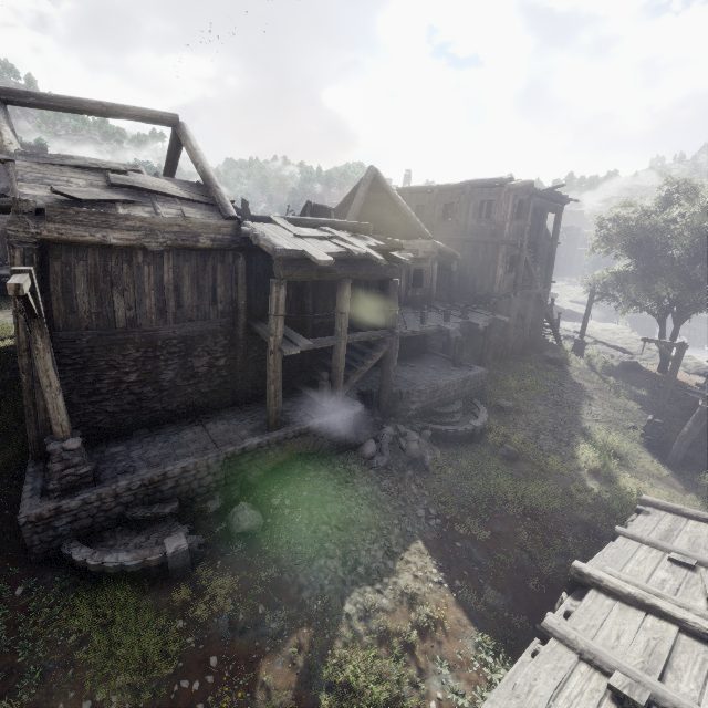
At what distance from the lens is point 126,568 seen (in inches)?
283

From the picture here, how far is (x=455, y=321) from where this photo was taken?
15.3 metres

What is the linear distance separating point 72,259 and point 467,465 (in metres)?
13.0

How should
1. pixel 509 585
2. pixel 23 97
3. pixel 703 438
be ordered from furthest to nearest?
pixel 703 438
pixel 23 97
pixel 509 585

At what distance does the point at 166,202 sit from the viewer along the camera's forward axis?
981 cm

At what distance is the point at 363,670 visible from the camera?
6844 millimetres

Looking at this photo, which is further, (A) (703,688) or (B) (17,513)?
(B) (17,513)

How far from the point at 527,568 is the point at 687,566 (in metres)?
3.40

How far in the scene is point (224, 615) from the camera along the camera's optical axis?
23.4 feet

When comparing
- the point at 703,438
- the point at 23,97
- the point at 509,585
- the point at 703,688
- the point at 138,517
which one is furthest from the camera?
the point at 703,438

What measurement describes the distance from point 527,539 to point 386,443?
4977mm

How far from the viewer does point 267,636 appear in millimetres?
7031

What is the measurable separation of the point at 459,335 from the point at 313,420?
712cm

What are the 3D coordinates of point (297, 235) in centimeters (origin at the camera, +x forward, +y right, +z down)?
(1016, -164, -341)

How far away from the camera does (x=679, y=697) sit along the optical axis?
4.85 meters

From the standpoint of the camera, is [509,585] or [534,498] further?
[534,498]

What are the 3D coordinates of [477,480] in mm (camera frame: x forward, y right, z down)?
(11930, 4157, 4269)

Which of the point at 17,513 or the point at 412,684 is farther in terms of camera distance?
the point at 17,513

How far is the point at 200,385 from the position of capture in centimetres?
1111

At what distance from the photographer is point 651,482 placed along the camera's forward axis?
13.4m

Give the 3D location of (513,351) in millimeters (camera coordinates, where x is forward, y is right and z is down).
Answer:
(22375, 10104, -175)

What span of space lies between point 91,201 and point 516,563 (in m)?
14.2

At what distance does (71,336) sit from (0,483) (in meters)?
4.12
